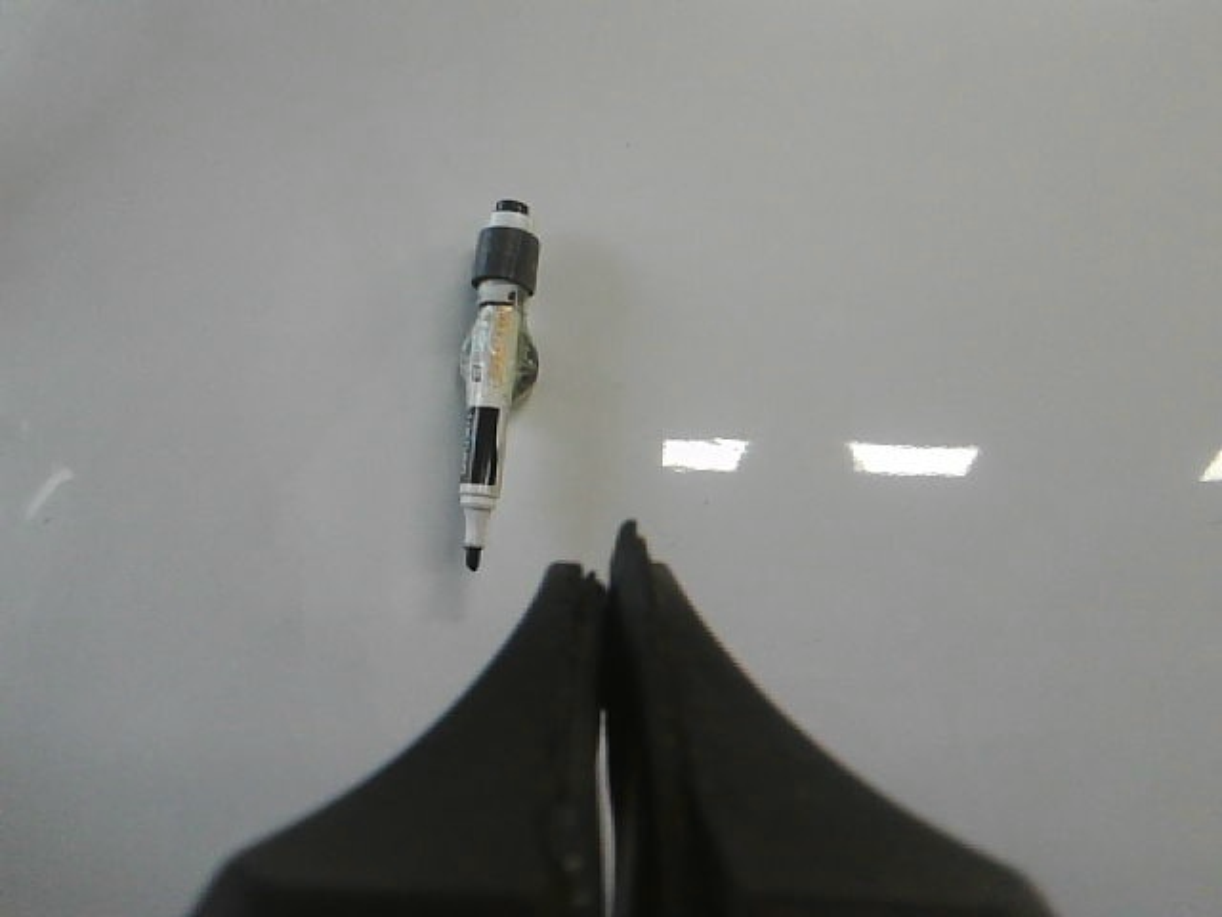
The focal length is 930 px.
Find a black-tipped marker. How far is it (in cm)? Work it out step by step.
Position in the image: (495, 384)
Edges: (497, 499), (502, 202)
Span in pixels = sqrt((502 - 497)**2 + (499 - 202)**2) = 297 px
True span ~ 11.3 cm
Depth = focal length * true span / span in pixels = 930 * 11.3 / 297 = 35.4 cm
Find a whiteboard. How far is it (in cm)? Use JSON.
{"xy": [955, 228], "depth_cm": 38.1}
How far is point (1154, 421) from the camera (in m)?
0.370
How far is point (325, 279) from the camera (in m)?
0.374
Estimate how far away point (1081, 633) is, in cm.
35.6
